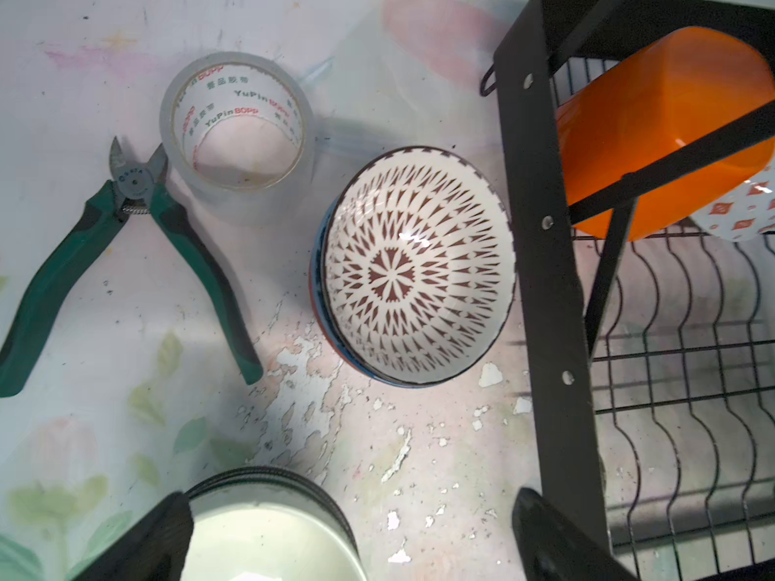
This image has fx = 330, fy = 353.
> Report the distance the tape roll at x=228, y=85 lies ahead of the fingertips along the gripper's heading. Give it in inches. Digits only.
8.1
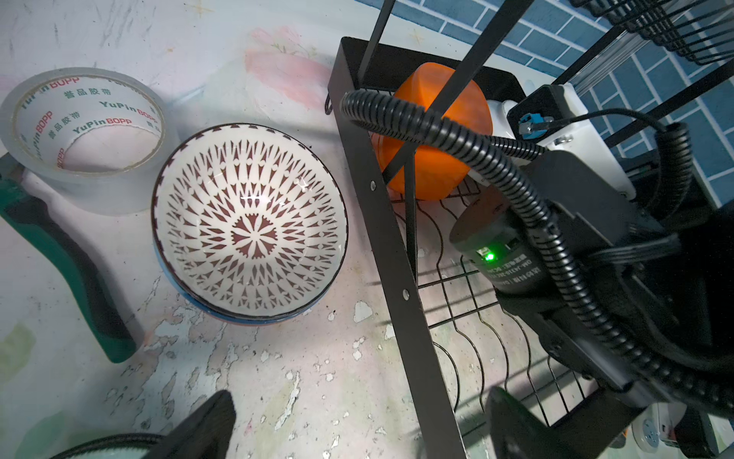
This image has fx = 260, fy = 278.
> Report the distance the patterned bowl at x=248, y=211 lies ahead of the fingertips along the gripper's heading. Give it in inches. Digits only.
5.1
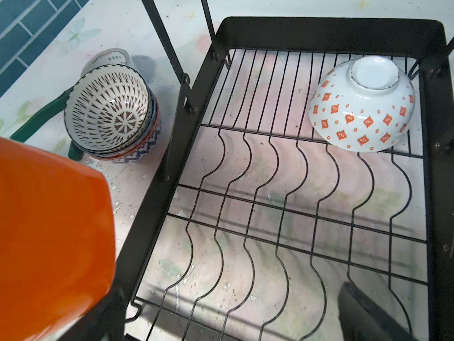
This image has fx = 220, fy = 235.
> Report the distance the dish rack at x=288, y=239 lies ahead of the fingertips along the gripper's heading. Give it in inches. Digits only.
5.4
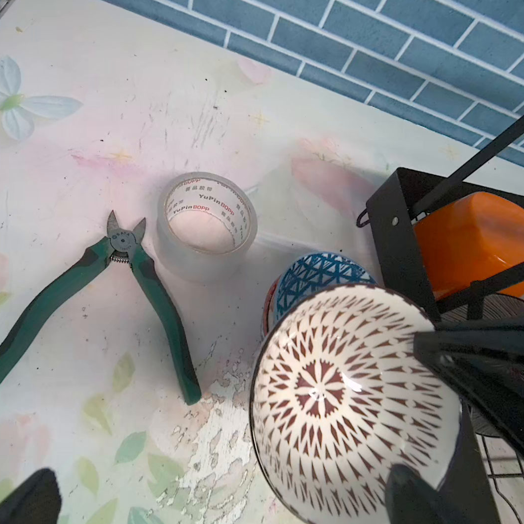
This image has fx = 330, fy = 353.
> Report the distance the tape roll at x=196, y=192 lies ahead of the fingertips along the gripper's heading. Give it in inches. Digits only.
11.0
